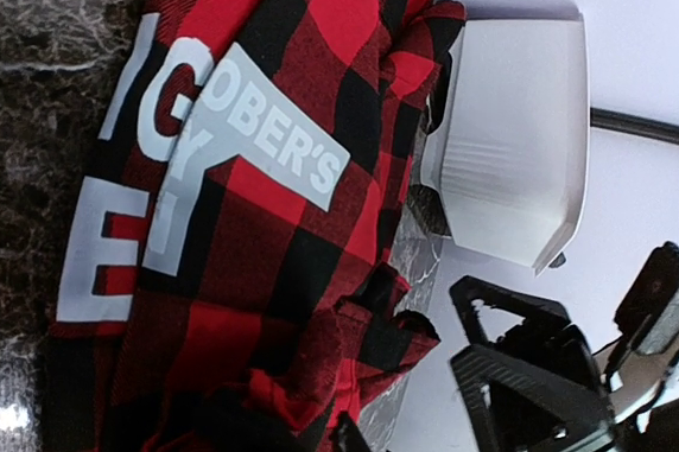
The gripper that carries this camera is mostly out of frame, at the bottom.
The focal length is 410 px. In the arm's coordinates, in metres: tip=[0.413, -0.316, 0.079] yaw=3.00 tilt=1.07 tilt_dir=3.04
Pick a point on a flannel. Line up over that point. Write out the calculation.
Flannel: pixel (329, 32)
Where the gripper would land: (162, 367)
Gap right in the picture ≈ 0.097 m
Gap up in the picture ≈ 0.098 m
Picture right, in the arm's axes = (cos(yaw), sin(yaw)) = (cos(3.00), sin(3.00)) = (-0.990, 0.141)
Picture up, in the arm's axes = (-sin(yaw), cos(yaw)) = (-0.141, -0.990)
Move = gap right · picture right + gap up · picture up = 0.097 · (-0.990, 0.141) + 0.098 · (-0.141, -0.990) = (-0.110, -0.083) m
New position = tip + move = (0.413, -0.316) + (-0.110, -0.083) = (0.303, -0.399) m
Length of the move = √((-0.110)² + (-0.083)²) = 0.138 m
Lined up before the move (within 0.02 m)? 0.138 ≥ 0.02, so no
